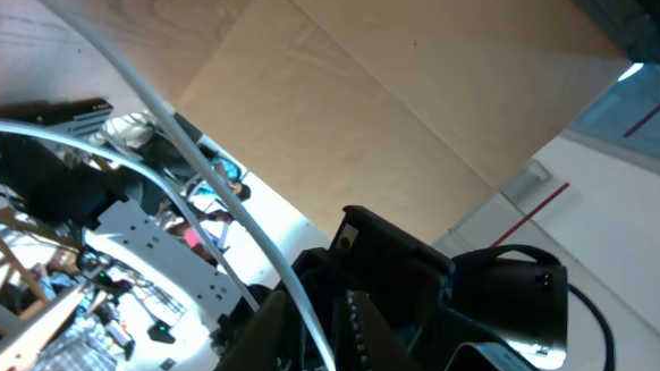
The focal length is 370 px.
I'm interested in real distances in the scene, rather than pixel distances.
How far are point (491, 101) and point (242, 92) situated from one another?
0.601 m

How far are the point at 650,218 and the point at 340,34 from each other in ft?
7.570

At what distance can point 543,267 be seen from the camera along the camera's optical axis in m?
0.224

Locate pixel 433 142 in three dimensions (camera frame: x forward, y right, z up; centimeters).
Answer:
(91.2, 25.4, 10.6)

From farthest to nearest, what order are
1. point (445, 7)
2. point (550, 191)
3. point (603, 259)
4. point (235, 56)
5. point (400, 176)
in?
1. point (550, 191)
2. point (603, 259)
3. point (400, 176)
4. point (235, 56)
5. point (445, 7)

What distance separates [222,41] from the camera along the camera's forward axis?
869 mm

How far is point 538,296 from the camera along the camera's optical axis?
21.3 cm

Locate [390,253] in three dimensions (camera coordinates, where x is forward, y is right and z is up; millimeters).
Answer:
(187, 30, -34)

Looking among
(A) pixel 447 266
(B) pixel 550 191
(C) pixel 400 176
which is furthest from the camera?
(B) pixel 550 191

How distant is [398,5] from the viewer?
0.818 meters

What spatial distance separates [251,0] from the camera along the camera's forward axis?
0.832m

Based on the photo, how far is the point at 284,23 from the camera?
0.843 m

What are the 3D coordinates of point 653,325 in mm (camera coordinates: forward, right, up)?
(2403, 2067, -891)

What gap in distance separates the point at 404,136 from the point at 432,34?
240mm

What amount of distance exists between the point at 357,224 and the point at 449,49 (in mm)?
768

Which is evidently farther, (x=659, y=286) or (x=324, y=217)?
(x=659, y=286)

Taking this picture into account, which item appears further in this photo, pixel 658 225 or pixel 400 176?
pixel 658 225

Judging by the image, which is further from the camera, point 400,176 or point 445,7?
point 400,176

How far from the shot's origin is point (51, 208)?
405 mm

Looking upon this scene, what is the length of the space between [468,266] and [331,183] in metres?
0.740

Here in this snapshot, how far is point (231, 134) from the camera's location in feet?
3.121

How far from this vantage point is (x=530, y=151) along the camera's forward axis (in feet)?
2.965

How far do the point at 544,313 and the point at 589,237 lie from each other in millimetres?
3045
